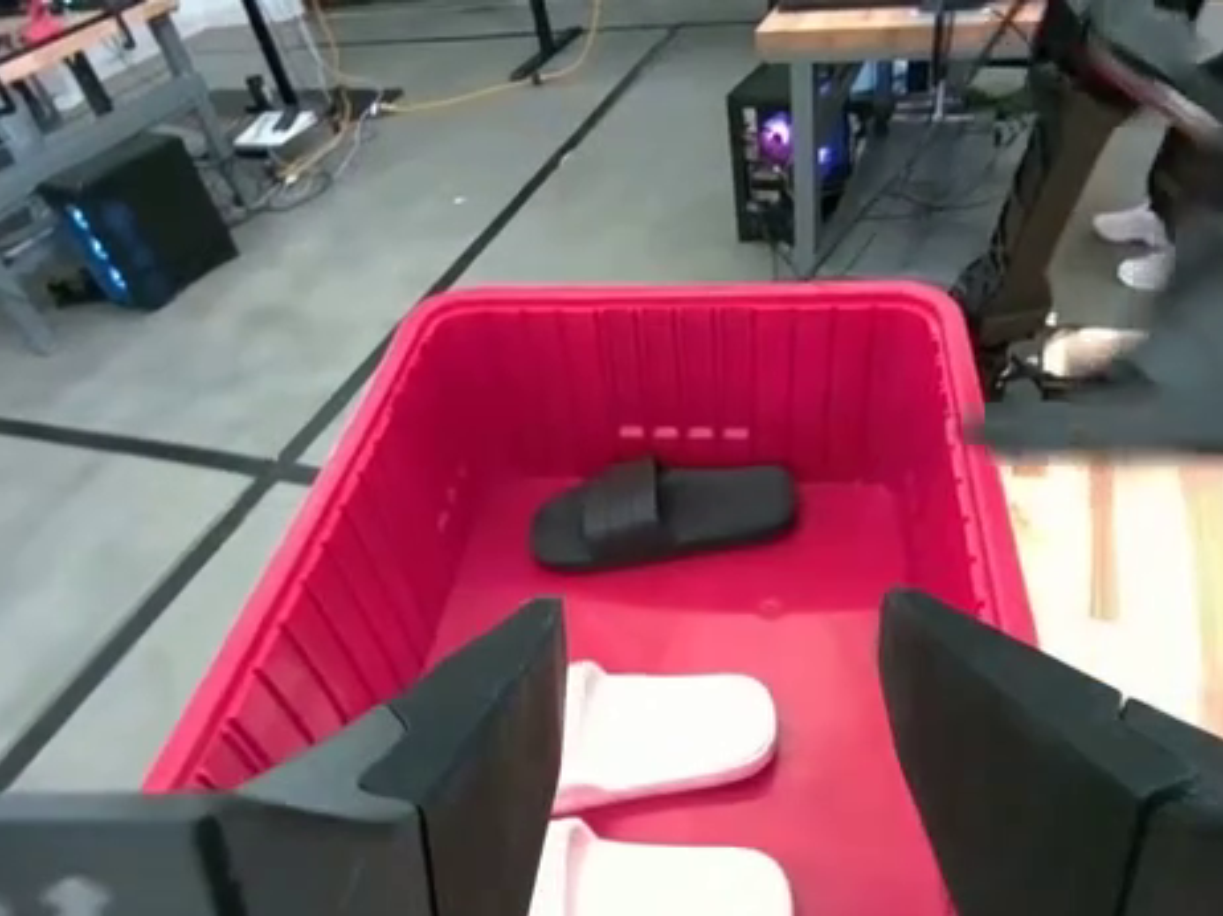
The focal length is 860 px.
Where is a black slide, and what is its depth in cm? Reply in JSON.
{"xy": [649, 514], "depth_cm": 72.0}
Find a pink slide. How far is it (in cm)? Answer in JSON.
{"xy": [631, 898], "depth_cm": 52.8}
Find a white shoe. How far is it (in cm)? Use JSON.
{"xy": [1131, 226], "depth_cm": 254.3}
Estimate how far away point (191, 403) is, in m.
2.610
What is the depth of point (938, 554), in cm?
57.9
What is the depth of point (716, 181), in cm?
316.8
